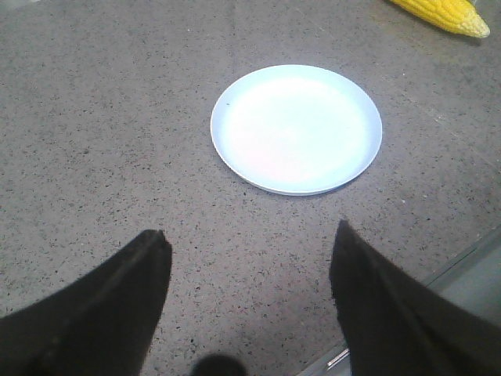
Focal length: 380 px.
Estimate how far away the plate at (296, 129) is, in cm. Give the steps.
Physical span ≈ 18.1 cm
Edge pixels: (210, 130), (381, 130)
Apparent span = 381 − 210 = 171 px
Distance = focal length × physical span / apparent span = 380 × 18.1 / 171 = 40.2 cm
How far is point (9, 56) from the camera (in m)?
0.52
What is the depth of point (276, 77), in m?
0.47
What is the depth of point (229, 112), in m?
0.44
